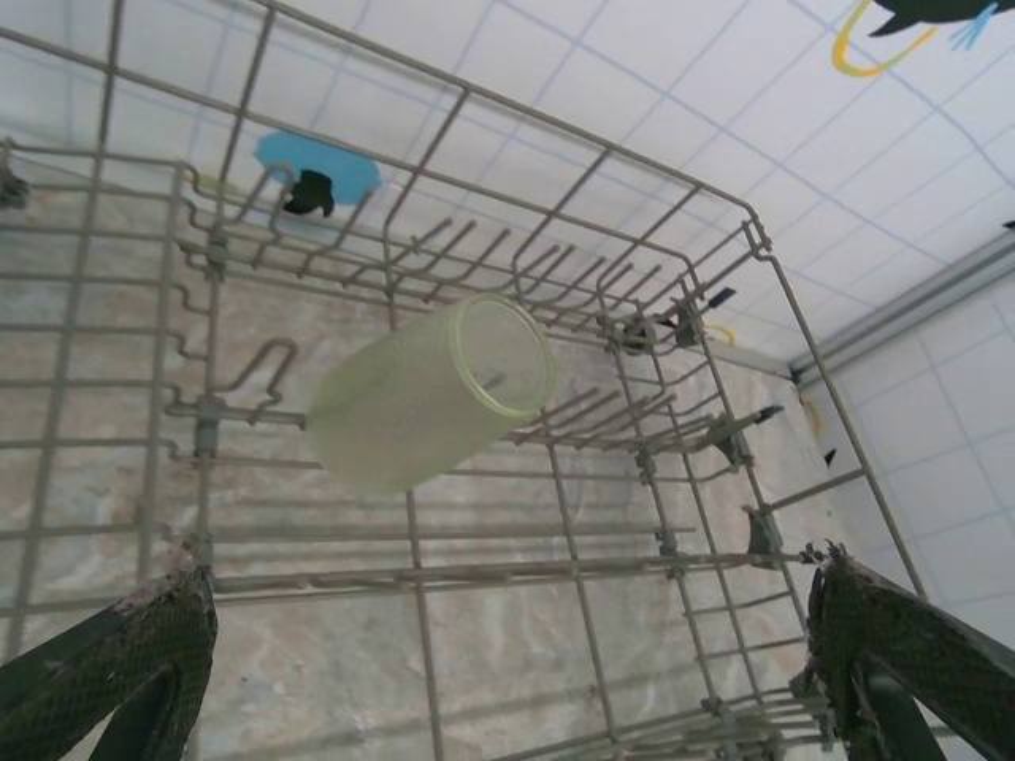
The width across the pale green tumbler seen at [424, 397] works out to 6.6 centimetres.
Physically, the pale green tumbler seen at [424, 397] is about 13.1 centimetres in length.
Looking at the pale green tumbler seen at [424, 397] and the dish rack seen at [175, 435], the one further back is the dish rack.
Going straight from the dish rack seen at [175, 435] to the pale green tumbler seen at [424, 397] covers 14.7 centimetres.
